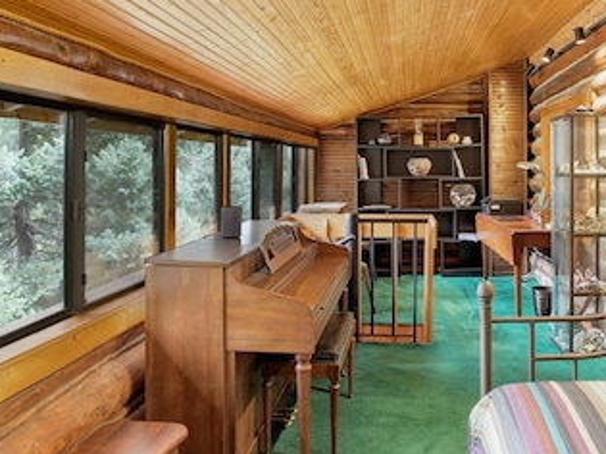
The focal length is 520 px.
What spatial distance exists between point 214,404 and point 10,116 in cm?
148

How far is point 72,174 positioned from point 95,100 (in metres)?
0.37

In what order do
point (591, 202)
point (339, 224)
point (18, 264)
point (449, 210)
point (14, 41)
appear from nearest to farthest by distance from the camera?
point (14, 41)
point (18, 264)
point (591, 202)
point (339, 224)
point (449, 210)

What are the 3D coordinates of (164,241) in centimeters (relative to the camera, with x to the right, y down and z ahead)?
(-84, 6, 343)

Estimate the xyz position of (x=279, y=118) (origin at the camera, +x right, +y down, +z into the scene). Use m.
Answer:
(-0.23, -1.25, 5.76)

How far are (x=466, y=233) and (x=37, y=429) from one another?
6.18 metres

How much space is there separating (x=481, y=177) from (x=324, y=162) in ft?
8.07

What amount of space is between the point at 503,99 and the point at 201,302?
5741 millimetres

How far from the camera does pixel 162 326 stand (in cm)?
250

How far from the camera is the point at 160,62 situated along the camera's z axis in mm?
2912

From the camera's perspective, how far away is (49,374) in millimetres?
2250

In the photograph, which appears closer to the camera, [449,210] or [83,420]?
[83,420]

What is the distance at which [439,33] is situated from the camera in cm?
395

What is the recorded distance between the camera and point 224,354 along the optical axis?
2449mm

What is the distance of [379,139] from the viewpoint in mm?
7464

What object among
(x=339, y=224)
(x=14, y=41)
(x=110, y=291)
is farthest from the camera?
(x=339, y=224)

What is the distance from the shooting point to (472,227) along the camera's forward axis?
7435 mm

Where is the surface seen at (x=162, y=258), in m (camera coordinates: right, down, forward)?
(-0.63, 0.13, 2.53)

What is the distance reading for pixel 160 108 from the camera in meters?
3.02

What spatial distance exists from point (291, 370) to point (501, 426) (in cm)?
143

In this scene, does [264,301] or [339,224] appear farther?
[339,224]

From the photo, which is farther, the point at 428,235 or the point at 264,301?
the point at 428,235

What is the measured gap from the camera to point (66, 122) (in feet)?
8.17
